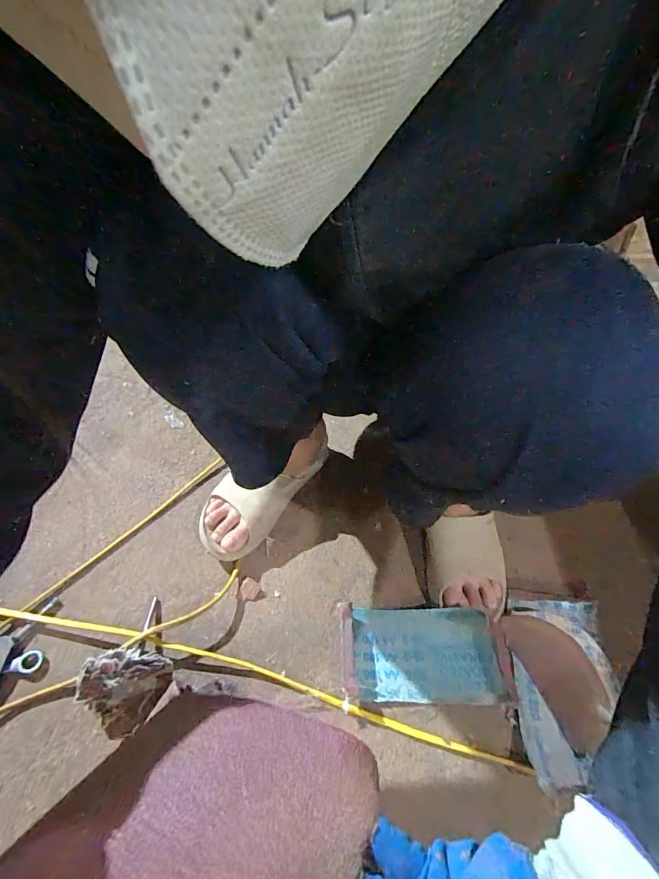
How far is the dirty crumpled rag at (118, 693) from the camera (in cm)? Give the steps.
Opposite edges: (76, 681), (173, 681)
True size ≈ 9.5 cm
Apparent size = 173 - 76 = 97 px
Focal length ≈ 410 px
Depth = focal length × true size / apparent size = 410 × 9.5 / 97 = 40.2 cm
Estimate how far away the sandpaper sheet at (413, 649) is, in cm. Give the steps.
Opposite edges: (341, 655), (497, 655)
True size ≈ 17.0 cm
Apparent size = 497 - 341 = 156 px
Depth = focal length × true size / apparent size = 410 × 17.0 / 156 = 44.7 cm
